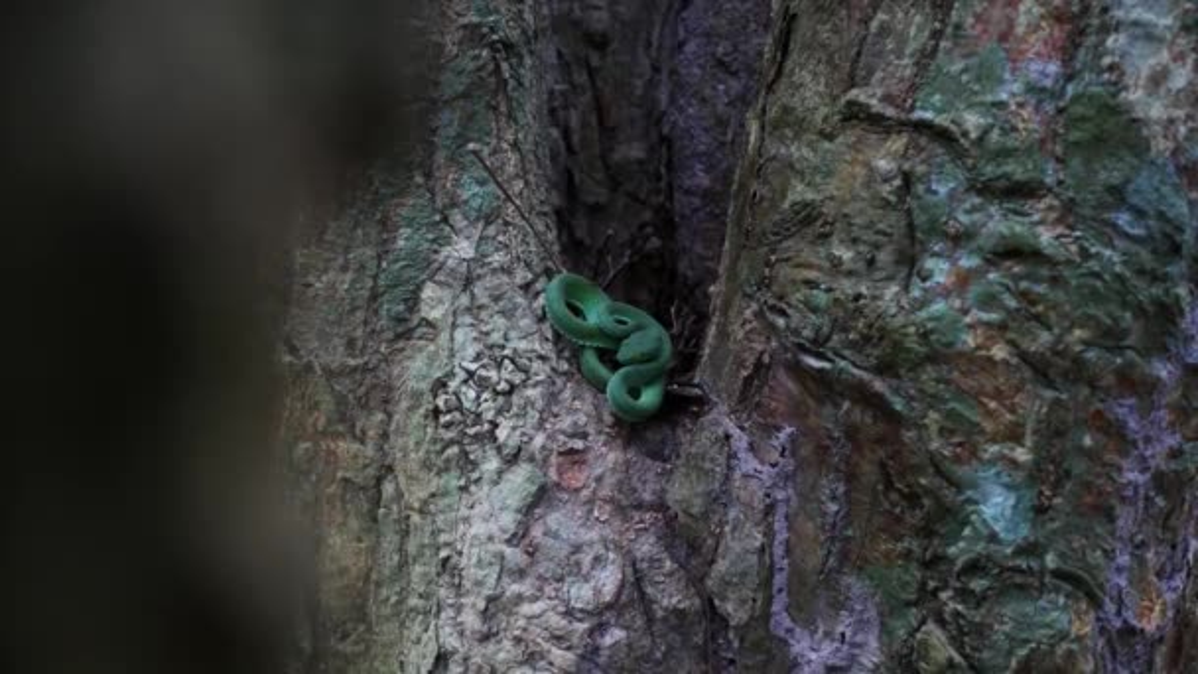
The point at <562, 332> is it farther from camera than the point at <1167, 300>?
yes
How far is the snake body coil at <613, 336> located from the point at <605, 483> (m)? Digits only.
0.13
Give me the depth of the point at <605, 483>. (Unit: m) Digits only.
1.20
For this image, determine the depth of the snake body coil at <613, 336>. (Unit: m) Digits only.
1.26
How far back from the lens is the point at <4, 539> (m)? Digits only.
0.72
